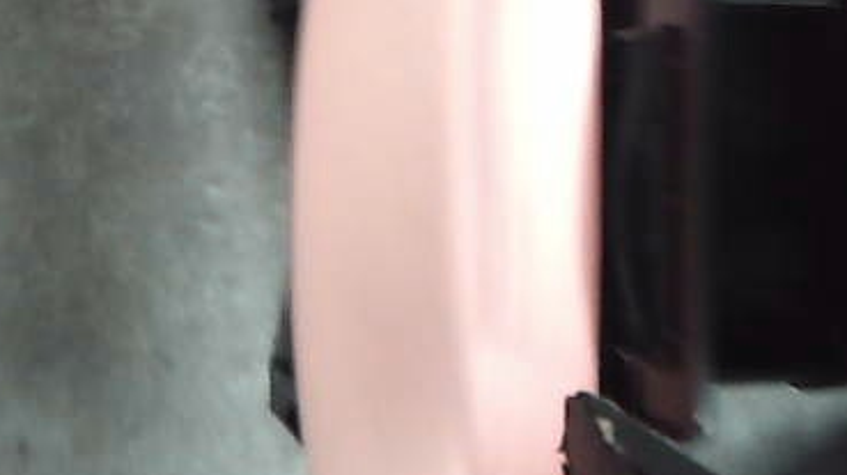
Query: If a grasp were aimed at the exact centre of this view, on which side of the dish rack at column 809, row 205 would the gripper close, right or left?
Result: left
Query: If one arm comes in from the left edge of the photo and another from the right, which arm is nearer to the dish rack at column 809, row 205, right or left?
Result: right
